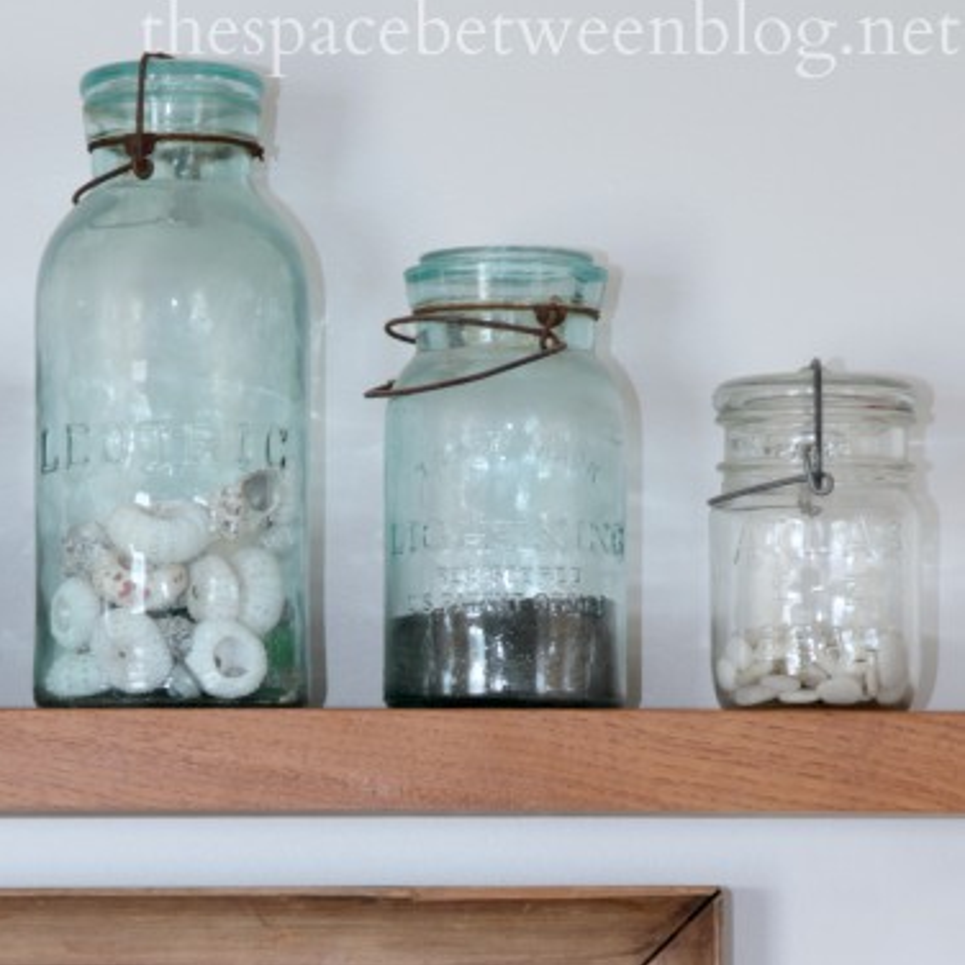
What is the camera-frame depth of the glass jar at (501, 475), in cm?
159.1
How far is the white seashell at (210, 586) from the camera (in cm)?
155.6
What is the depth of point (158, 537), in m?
1.555
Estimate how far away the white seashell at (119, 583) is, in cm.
155.7
